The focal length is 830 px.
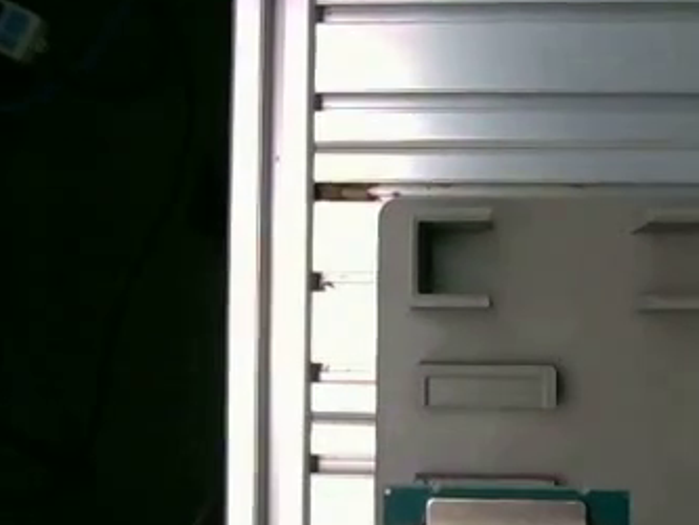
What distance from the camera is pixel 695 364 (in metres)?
0.337

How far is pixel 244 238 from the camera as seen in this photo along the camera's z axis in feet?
1.228

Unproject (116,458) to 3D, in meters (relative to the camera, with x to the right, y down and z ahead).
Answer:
(-0.335, 0.285, 1.229)

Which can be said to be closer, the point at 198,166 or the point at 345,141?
the point at 345,141

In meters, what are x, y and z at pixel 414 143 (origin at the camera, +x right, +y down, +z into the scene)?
(0.029, -0.052, 0.367)

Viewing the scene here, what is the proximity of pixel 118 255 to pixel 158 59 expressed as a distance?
0.290 meters

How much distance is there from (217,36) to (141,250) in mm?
330

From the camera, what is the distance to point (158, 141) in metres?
1.244

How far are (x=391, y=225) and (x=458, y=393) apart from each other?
78 millimetres

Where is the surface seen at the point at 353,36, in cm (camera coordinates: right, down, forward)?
(0.2, -10.0, 37.3)

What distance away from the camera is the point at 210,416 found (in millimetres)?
1214

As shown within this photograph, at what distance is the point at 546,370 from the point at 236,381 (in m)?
0.135

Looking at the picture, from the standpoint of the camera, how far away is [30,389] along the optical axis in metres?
1.249

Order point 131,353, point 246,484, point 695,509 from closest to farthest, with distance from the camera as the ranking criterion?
point 695,509
point 246,484
point 131,353

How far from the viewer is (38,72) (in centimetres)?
127.0

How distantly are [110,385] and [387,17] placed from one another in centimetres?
97.7

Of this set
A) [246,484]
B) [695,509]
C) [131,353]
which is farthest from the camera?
[131,353]

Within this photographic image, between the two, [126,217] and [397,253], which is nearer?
[397,253]

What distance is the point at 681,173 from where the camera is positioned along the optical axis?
1.146ft

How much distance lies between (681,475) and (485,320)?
0.105 m

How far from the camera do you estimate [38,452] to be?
124.4 cm

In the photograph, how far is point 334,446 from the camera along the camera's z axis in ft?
1.197
